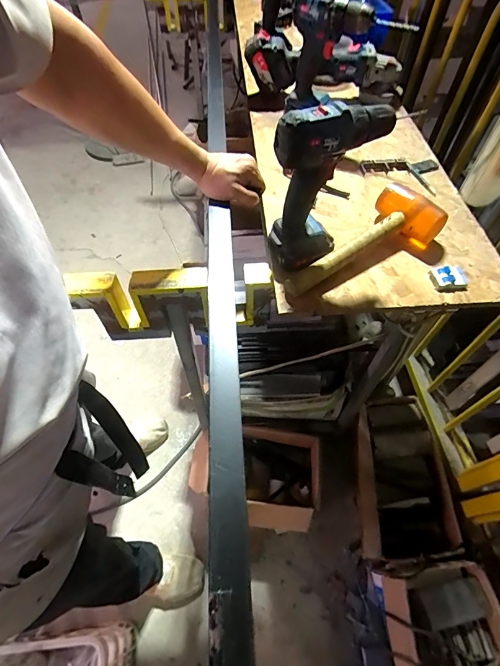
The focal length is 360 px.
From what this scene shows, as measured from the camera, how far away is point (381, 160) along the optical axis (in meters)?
0.72

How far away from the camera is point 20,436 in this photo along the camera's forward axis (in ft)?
0.94

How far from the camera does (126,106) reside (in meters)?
0.42

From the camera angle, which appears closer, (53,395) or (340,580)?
(53,395)

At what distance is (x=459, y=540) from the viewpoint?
0.99 m

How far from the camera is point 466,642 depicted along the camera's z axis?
89.6 centimetres

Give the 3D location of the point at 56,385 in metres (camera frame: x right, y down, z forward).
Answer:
(-0.177, 0.048, 0.326)

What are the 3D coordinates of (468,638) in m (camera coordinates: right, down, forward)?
(0.553, 0.773, 0.899)

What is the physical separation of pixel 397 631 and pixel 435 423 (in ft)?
1.93

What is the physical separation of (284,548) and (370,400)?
55.8 cm

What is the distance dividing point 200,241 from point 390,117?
65.29 inches

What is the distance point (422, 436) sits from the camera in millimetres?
1144

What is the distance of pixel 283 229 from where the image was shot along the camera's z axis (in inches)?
20.95

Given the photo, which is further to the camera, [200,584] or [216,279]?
[200,584]

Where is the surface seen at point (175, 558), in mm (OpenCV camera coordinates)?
(-234, 705, 1111)

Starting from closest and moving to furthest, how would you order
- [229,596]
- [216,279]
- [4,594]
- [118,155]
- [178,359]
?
[229,596], [4,594], [216,279], [178,359], [118,155]

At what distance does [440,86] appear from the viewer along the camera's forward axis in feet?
4.93

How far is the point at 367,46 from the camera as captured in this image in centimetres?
80.0

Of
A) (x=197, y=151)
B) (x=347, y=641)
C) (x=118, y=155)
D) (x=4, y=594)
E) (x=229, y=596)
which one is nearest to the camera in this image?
(x=229, y=596)

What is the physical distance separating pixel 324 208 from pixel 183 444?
1.03 metres

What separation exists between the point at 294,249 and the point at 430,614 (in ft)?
3.12

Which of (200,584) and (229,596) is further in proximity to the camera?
(200,584)

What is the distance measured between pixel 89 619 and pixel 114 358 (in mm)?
916
